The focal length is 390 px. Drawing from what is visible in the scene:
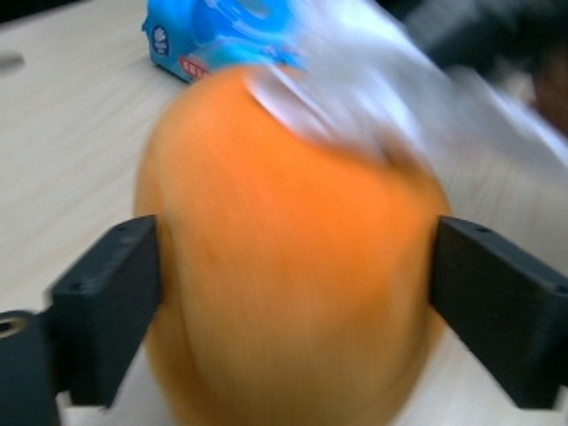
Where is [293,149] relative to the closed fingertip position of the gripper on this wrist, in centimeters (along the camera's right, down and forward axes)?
(0.0, -2.5, -0.6)

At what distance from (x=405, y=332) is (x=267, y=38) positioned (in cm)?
26.5

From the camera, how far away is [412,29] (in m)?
0.109

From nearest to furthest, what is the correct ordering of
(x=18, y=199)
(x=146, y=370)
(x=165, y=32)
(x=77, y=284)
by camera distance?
(x=77, y=284)
(x=146, y=370)
(x=18, y=199)
(x=165, y=32)

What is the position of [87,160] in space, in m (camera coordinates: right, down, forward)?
(-0.142, -0.038, 0.269)

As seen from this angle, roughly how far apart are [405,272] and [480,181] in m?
0.218

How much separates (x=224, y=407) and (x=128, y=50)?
16.42 inches

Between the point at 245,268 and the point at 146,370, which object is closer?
the point at 245,268

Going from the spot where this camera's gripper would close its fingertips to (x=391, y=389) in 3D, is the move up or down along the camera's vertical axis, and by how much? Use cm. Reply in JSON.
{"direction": "down", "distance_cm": 3.5}

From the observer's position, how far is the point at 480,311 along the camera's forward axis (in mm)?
82

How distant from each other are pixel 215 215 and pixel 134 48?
0.398 metres

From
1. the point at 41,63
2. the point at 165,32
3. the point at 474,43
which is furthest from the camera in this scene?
the point at 41,63

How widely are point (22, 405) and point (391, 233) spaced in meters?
0.078

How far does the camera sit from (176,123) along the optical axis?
0.098 metres

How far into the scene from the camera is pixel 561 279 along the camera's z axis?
0.228ft

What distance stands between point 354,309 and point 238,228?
31mm

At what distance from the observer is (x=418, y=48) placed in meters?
0.105

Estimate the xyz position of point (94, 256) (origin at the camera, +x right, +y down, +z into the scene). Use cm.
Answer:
(-3.6, 0.8, 7.2)

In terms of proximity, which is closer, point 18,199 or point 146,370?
point 146,370

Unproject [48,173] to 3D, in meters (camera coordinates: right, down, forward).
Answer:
(-0.164, -0.028, 0.258)

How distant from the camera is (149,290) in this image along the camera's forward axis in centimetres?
8.3

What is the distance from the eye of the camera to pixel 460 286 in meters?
0.089

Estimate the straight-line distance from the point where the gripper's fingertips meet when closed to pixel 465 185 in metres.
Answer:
0.203

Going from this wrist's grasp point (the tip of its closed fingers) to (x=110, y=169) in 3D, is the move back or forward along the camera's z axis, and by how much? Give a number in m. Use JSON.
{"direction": "forward", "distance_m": 0.150}

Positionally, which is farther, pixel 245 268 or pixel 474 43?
pixel 474 43

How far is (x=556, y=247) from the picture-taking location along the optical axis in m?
0.237

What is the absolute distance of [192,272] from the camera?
0.276 feet
